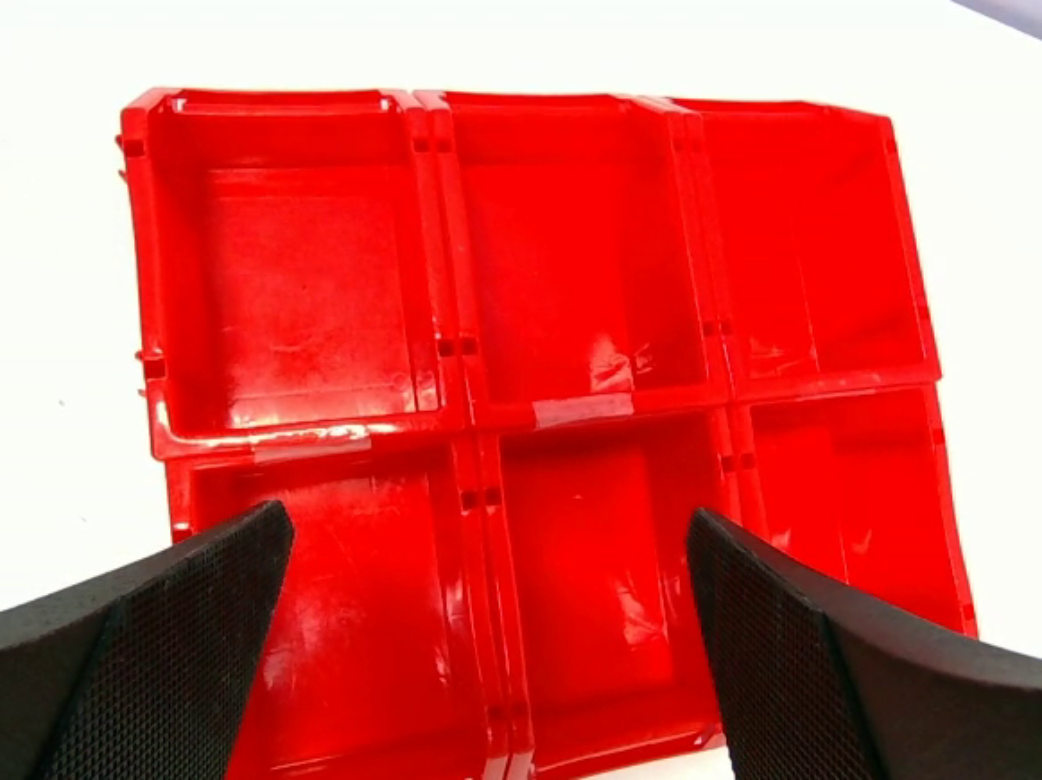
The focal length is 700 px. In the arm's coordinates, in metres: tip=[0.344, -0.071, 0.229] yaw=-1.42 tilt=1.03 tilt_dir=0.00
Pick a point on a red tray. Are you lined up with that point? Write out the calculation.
Red tray: pixel (501, 334)
Going straight down, the gripper lands at: (400, 522)
Error right in the image ≈ 0.050 m
Error up in the image ≈ 0.101 m
Image right, in the arm's axes = (cos(yaw), sin(yaw)) = (cos(-1.42), sin(-1.42)) = (0.150, -0.989)
Image up, in the arm's axes = (-sin(yaw), cos(yaw)) = (0.989, 0.150)
Move = error right × image right + error up × image up = 0.050 × (0.150, -0.989) + 0.101 × (0.989, 0.150) = (0.107, -0.034) m
Goal = tip + move = (0.344, -0.071) + (0.107, -0.034) = (0.451, -0.105) m
Length of the move = √(0.107² + (-0.034)²) = 0.112 m
Lined up (within 0.02 m)? 0.112 ≥ 0.02, so no
